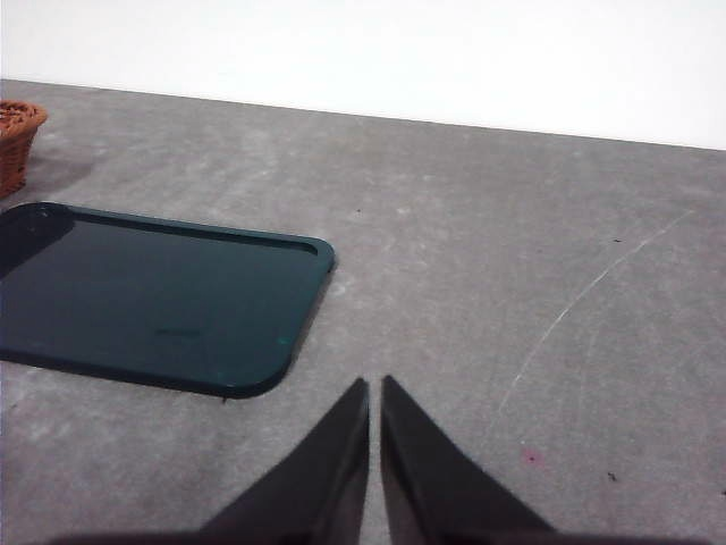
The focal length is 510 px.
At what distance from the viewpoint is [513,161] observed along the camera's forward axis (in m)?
0.592

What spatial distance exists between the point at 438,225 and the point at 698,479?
267 millimetres

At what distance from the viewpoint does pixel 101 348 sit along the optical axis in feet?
0.961

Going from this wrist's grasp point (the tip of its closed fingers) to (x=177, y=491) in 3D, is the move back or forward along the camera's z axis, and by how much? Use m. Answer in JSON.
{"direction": "forward", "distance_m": 0.102}

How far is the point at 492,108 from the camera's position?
677 millimetres

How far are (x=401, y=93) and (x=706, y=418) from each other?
1.752ft

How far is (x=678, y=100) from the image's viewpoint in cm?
64.0

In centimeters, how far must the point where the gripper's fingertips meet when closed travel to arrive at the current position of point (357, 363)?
17.7

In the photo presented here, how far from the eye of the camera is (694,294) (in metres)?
0.380

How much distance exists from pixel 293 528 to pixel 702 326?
0.365 metres

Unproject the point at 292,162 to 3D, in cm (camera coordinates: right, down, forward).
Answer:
(-8.6, -11.6, 55.1)

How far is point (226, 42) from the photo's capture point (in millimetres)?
681

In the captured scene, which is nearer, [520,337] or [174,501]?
[174,501]

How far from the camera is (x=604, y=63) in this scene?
2.069ft

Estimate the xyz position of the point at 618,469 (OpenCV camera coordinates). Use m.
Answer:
(0.118, 0.095, 0.247)

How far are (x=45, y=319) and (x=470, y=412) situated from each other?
256 millimetres

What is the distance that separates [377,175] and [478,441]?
1.114 ft

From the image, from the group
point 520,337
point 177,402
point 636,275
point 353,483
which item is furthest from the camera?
point 636,275

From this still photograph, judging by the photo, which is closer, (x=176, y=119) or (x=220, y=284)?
(x=220, y=284)

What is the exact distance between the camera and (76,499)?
0.720ft

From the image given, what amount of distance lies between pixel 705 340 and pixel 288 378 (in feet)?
0.883

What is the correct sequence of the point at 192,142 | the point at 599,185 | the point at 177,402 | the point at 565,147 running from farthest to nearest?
1. the point at 565,147
2. the point at 192,142
3. the point at 599,185
4. the point at 177,402

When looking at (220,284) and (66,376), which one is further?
(220,284)

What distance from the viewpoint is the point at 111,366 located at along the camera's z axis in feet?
0.910

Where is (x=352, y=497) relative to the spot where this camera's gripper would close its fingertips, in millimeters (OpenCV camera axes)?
(-5, 12, -30)

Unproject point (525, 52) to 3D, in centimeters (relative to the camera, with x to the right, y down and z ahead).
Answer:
(19.0, -27.0, 63.7)

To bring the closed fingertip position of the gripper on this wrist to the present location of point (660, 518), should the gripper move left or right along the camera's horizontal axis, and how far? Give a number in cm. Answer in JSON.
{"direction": "right", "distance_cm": 12.7}
